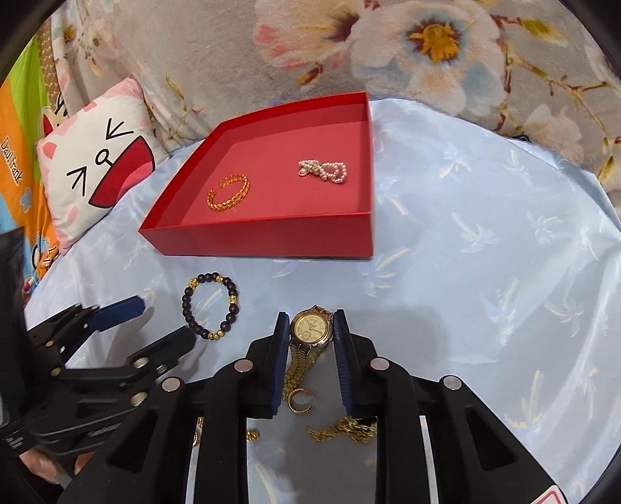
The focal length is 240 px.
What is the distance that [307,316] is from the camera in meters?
0.122

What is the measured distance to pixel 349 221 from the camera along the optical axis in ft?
0.502

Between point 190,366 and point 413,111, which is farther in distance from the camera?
point 413,111

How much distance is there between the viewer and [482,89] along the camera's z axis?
0.657 feet

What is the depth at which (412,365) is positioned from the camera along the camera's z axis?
132 mm

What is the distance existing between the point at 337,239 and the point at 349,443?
0.137m

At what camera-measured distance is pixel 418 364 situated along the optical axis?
132 mm

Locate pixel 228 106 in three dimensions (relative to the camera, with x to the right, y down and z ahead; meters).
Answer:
(-0.162, -0.301, 0.377)

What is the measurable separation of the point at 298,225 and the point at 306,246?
26mm

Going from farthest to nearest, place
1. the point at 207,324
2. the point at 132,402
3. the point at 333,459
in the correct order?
1. the point at 207,324
2. the point at 333,459
3. the point at 132,402

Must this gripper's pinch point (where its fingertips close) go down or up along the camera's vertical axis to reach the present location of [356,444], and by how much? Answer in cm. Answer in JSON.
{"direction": "down", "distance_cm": 7.0}

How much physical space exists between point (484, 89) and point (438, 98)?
7.4 cm

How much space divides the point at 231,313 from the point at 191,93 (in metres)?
0.453

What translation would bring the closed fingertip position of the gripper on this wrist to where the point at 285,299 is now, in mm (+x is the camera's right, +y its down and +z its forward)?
(-22, -7, 55)

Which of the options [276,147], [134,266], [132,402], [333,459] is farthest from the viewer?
[276,147]

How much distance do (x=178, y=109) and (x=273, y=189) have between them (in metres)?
0.386

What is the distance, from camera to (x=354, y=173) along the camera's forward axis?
245 mm

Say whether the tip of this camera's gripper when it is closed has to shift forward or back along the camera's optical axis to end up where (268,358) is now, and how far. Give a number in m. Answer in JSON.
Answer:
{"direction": "back", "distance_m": 0.047}

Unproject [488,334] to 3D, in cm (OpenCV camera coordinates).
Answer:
(12.3, 5.1, 12.9)

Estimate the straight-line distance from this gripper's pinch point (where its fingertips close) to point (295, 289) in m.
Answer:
0.062

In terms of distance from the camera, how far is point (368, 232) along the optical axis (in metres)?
0.159

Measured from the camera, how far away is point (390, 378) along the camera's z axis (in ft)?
0.220

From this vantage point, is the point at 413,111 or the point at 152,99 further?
the point at 152,99

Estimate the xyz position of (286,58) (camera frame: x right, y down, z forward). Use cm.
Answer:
(-3.8, -30.9, 26.7)

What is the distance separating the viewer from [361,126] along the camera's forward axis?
298 mm

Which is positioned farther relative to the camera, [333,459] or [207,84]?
[207,84]

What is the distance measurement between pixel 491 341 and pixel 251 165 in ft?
1.102
